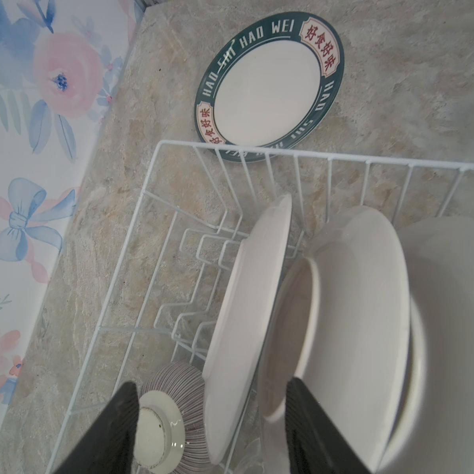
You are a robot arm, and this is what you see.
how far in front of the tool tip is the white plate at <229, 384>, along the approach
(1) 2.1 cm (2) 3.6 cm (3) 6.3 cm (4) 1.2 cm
2
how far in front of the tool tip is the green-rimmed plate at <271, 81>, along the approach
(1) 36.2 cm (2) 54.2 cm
1
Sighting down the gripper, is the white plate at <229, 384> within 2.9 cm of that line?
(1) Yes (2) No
2
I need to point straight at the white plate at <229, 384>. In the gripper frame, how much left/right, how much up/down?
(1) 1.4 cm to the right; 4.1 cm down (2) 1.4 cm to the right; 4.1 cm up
1
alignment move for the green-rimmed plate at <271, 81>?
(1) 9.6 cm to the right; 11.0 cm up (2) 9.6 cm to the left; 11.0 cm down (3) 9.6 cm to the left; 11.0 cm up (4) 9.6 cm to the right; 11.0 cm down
1
